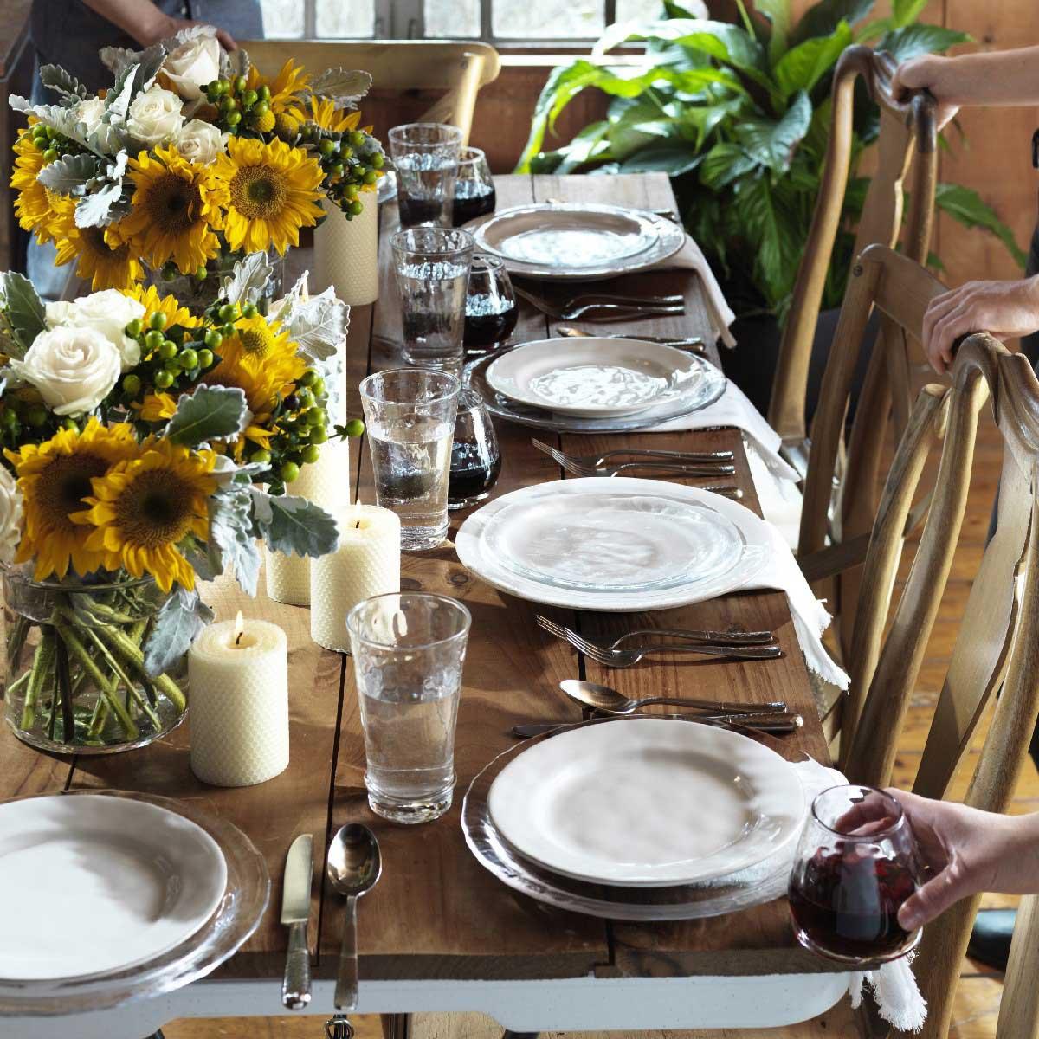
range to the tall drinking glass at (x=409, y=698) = 5.3 feet
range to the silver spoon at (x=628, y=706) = 5.9 feet
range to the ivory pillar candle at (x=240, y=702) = 5.5 feet
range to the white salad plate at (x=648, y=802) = 5.5 feet
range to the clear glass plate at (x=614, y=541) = 6.8 feet
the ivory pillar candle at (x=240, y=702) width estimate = 0.2 feet
